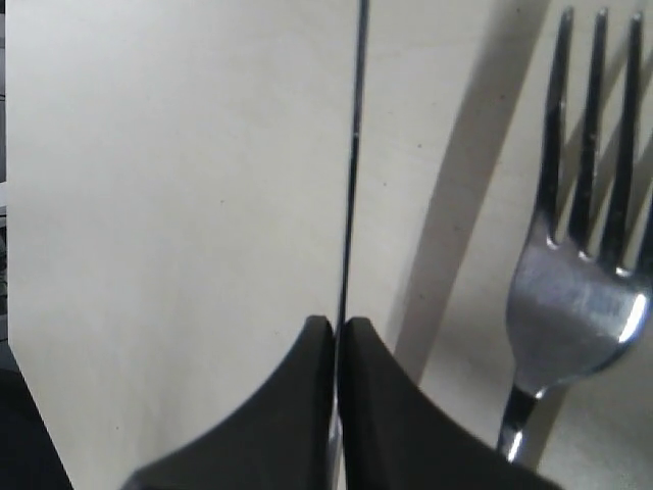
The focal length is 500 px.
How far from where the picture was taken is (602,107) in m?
0.089

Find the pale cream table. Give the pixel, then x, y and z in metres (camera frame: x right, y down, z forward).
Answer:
(183, 204), at (-0.060, -0.009, 0.214)

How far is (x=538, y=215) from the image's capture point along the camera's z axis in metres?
0.099

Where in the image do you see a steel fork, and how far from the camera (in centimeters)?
(578,295), 9.5 centimeters

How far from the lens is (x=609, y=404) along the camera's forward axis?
0.307 ft

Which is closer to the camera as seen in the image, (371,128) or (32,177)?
(371,128)

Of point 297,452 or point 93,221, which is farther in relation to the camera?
point 93,221

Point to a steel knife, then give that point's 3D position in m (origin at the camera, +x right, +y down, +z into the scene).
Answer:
(352, 153), at (0.007, -0.019, 0.136)

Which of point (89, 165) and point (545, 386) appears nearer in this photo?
point (545, 386)

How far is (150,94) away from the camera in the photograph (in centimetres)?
22.6

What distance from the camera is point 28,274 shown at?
44.4 cm

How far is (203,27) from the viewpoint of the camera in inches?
7.32

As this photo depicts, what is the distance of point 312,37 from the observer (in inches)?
5.60

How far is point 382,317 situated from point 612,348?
56 millimetres

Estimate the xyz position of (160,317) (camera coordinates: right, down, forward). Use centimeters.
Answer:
(-8.0, 4.5, 24.4)

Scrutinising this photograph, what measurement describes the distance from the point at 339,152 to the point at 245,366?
9.6cm

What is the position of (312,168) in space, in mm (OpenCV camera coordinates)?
(-4, -17, 149)

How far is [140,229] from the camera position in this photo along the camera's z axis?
25.2cm

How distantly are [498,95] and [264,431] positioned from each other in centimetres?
7.7

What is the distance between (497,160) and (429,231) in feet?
0.077
